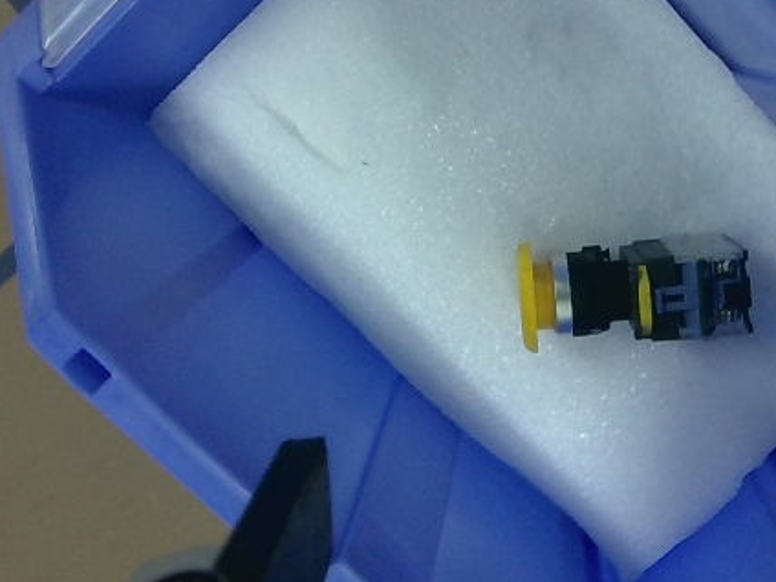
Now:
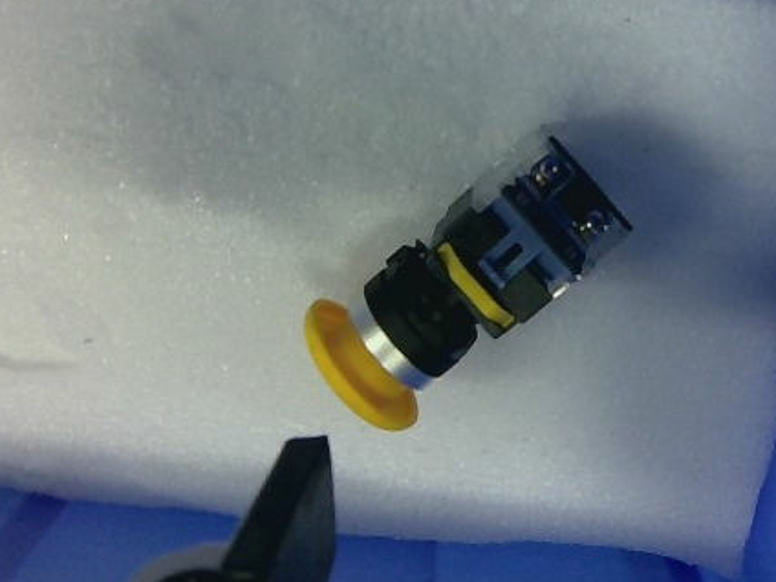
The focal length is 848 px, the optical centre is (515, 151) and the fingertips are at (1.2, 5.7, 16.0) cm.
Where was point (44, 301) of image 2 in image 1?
[358, 122]
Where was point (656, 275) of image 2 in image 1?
[721, 367]
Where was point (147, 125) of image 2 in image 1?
[500, 68]
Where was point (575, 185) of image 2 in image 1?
[737, 286]
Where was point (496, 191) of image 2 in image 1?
[695, 258]
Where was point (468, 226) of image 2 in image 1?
[664, 266]
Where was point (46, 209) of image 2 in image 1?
[405, 73]
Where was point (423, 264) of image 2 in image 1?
[624, 268]
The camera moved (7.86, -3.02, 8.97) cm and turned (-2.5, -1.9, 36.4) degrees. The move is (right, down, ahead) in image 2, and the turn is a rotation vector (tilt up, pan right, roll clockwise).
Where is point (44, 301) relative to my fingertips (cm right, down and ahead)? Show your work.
Match in image 1: (358, 122)
Lens distortion: small
Without the rotation = (358, 122) rotated by (2.5, 1.9, -36.4) degrees = (387, 177)
Disparity in x = 387 - 44 = 343 px
Pixels from centre = 387 - 515 = -128 px
Depth = (focal length * move right - pixels from centre * move ahead) / disparity = (848 * 7.86 - (-128) * 8.97) / 343 = (6665.28 - (-1148.16)) / 343 = 7813.44 / 343 = 22.8 cm
Right of the camera = (x - centre x) * depth / focal length = (44 - 515) * 22.8 / 848 = -12.7 cm
Down from the camera = (y - centre y) * depth / focal length = (301 - 151) * 22.8 / 848 = 4.0 cm
From the fingertips = (right, down, depth) - fingertips = (-12.7, 4.0, 22.8) - (1.2, 5.7, 16.0) = (-13.9, -1.7, 6.8) cm
Would the fingertips close on that exact spot? no
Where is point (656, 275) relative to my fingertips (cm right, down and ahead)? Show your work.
Match in image 1: (721, 367)
Lens distortion: small
Without the rotation = (721, 367) rotated by (2.5, 1.9, -36.4) degrees = (825, 159)
Disparity in x = 825 - 656 = 169 px
Pixels from centre = 825 - 515 = 310 px
Depth = (focal length * move right - pixels from centre * move ahead) / disparity = (848 * 7.86 - 310 * 8.97) / 169 = (6665.28 - 2780.7) / 169 = 3884.58 / 169 = 23.0 cm
Right of the camera = (x - centre x) * depth / focal length = (656 - 515) * 23.0 / 848 = 3.8 cm
Down from the camera = (y - centre y) * depth / focal length = (275 - 151) * 23.0 / 848 = 3.4 cm
From the fingertips = (right, down, depth) - fingertips = (3.8, 3.4, 23.0) - (1.2, 5.7, 16.0) = (2.6, -2.3, 7.0) cm
Would the fingertips close on that exact spot? no
